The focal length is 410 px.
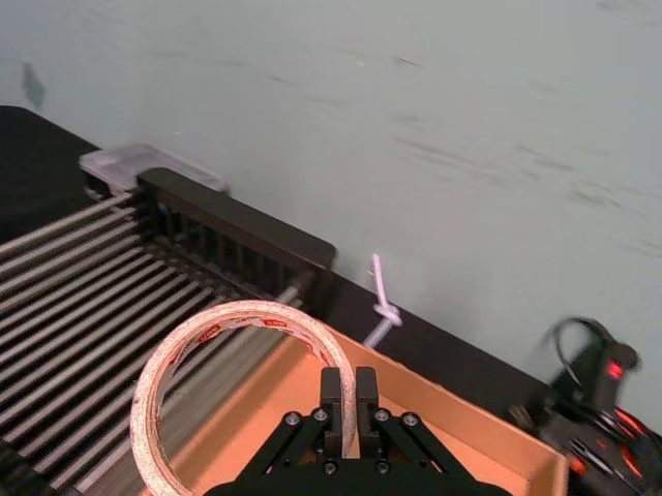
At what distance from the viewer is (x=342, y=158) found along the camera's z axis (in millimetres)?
377

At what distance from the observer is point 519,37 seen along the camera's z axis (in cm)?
25.9

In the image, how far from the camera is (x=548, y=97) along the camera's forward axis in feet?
0.867

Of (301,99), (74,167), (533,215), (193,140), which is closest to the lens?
(533,215)

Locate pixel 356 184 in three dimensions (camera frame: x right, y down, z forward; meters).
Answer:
(0.021, -0.065, 0.381)

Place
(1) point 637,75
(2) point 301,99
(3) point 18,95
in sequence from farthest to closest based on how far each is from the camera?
(3) point 18,95
(2) point 301,99
(1) point 637,75

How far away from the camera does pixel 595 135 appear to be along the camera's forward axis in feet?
0.852

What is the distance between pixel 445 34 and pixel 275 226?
19.1cm

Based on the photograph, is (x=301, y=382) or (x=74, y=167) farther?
(x=74, y=167)

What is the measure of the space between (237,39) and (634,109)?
330 millimetres

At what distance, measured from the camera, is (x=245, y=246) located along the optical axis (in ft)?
1.144

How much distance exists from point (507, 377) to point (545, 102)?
0.225m

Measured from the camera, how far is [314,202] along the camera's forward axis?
42.0 centimetres

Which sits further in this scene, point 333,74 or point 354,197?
point 354,197

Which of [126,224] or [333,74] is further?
[126,224]

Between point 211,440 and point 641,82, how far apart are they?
33.6cm

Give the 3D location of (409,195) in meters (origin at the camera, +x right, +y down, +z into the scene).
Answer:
(0.066, -0.051, 0.354)

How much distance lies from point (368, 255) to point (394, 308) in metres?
0.058

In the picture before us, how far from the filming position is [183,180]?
38.6 cm

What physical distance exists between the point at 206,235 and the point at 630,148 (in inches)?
13.07

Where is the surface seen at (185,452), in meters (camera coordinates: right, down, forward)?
(-0.085, 0.114, 0.232)

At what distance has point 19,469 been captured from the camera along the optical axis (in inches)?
9.48

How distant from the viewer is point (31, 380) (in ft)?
0.943
